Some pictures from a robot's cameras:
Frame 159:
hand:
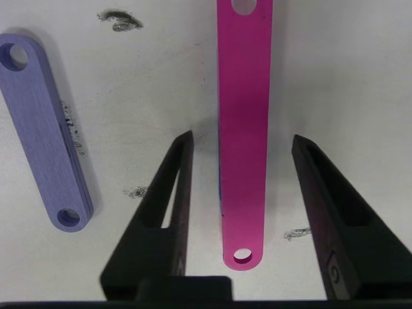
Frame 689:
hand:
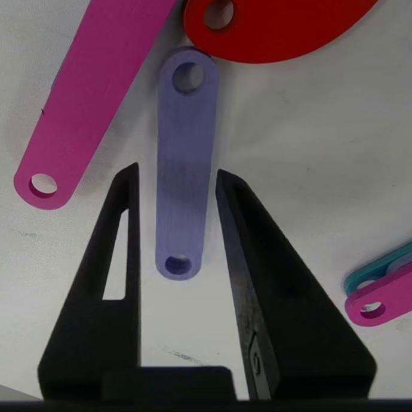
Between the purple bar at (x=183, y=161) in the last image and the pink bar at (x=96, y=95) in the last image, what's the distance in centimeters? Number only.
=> 3.5
